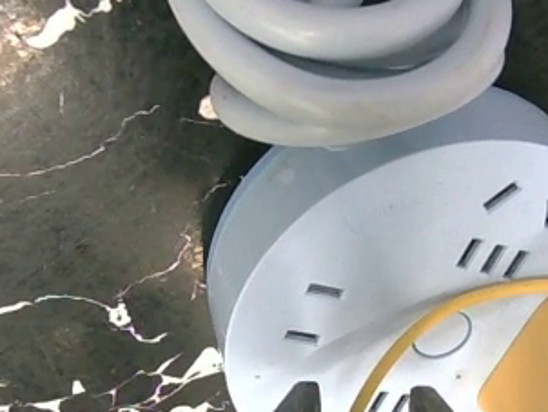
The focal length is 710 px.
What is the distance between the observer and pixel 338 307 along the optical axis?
0.482 feet

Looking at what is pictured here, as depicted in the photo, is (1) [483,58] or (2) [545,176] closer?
(1) [483,58]

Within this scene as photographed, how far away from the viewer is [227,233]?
15.5 cm

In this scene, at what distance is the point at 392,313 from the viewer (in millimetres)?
150

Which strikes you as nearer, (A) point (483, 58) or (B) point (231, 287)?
(A) point (483, 58)

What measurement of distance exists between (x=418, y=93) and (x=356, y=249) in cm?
4.2

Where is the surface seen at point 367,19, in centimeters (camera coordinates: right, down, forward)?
(1.4, -2.6, 10.5)

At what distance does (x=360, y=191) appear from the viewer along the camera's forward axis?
0.437 ft

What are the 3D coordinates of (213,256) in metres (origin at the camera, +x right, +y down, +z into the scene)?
(-0.013, 0.012, 0.161)

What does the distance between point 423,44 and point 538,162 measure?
0.042m

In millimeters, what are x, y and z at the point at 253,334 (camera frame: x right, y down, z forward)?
(-4, 27, 147)

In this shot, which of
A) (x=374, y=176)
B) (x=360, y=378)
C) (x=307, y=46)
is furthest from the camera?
(x=360, y=378)

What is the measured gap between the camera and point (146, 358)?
0.187m

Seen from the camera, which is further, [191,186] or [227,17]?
[191,186]

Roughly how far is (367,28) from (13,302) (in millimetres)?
112

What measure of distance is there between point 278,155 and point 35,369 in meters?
0.086

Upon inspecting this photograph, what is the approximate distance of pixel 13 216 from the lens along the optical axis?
0.163 meters

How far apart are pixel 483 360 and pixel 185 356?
0.254ft

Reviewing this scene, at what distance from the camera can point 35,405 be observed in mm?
189

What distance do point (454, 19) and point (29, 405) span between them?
144 mm

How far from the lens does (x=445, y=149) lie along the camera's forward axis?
0.131 metres

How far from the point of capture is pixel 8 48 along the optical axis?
0.480 ft

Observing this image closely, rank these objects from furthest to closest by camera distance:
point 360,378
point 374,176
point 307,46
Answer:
point 360,378, point 374,176, point 307,46
